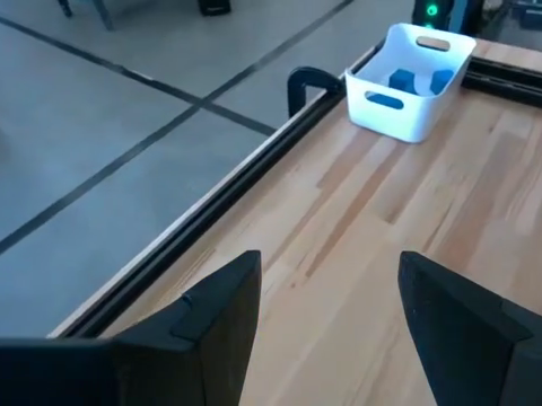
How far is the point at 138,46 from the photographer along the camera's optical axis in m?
2.866

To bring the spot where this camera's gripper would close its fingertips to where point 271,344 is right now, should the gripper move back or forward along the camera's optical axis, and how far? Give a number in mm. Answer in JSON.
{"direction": "forward", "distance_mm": 241}

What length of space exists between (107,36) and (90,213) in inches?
76.68

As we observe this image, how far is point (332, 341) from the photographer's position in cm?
34.3

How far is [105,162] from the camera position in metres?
1.982

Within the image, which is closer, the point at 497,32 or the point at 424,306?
the point at 424,306

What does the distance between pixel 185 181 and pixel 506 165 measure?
5.018ft

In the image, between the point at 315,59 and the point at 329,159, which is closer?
the point at 329,159

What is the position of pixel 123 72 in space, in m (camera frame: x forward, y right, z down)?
(2.619, -1.011, -0.901)

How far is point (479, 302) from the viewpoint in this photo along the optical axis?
0.231ft

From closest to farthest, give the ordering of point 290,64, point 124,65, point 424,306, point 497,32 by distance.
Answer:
1. point 424,306
2. point 497,32
3. point 290,64
4. point 124,65

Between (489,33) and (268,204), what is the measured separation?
2253mm

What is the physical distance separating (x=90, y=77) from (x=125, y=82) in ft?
0.990

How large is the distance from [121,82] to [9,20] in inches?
71.68

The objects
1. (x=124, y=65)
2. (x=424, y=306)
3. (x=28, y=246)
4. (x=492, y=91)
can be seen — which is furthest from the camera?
(x=124, y=65)

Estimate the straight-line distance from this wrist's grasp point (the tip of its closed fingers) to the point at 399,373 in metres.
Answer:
0.263

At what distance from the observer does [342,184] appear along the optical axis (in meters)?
0.473

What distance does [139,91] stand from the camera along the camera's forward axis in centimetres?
242.4

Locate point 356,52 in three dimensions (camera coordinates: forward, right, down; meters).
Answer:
(2.477, 0.589, -1.037)

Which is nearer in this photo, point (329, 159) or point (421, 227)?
point (421, 227)

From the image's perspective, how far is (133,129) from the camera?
2159 millimetres

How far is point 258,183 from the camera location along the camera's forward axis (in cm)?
49.2

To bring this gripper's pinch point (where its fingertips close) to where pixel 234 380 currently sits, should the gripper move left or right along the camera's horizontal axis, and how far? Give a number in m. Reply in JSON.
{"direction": "left", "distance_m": 0.027}

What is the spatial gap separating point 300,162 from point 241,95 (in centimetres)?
187.5

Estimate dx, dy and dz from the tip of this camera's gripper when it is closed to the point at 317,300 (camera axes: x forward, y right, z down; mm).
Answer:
(264, 29, 80)

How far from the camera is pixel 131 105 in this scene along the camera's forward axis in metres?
2.329

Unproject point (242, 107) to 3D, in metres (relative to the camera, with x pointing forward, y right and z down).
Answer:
(2.182, -0.165, -0.561)
